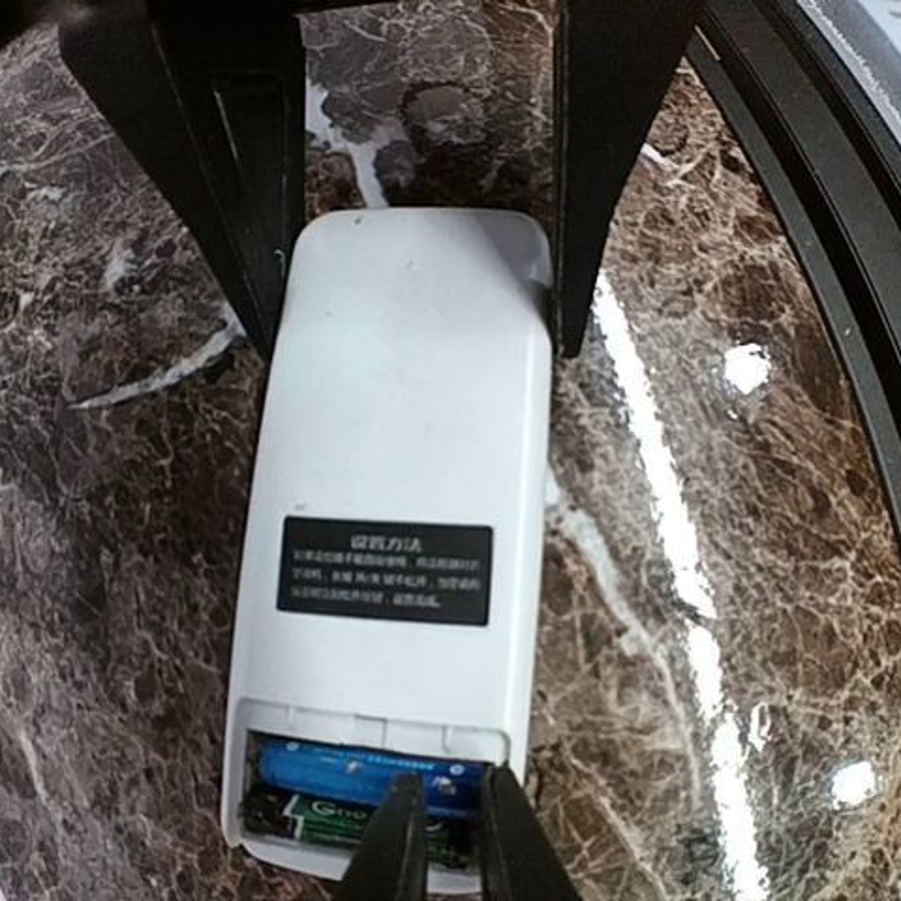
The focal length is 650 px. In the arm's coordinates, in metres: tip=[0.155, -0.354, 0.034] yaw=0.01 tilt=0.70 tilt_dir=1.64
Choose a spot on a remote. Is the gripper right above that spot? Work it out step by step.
Remote: at (398, 545)
Spot straight below the gripper: (456, 785)
Gap right in the picture ~ -0.010 m
Gap up in the picture ~ 0.041 m
Picture right, in the arm's axes = (cos(yaw), sin(yaw)) = (cos(0.01), sin(0.01)) = (1.000, 0.010)
Picture up, in the arm's axes = (-sin(yaw), cos(yaw)) = (-0.010, 1.000)
Move = gap right * picture right + gap up * picture up = -0.010 * (1.000, 0.010) + 0.041 * (-0.010, 1.000) = (-0.010, 0.041) m
Target = tip + move = (0.155, -0.354) + (-0.010, 0.041) = (0.145, -0.313) m
Distance to move = sqrt((-0.010)**2 + 0.041**2) = 0.042 m
Lined up (within 0.02 m)? 0.042 >= 0.02, so no
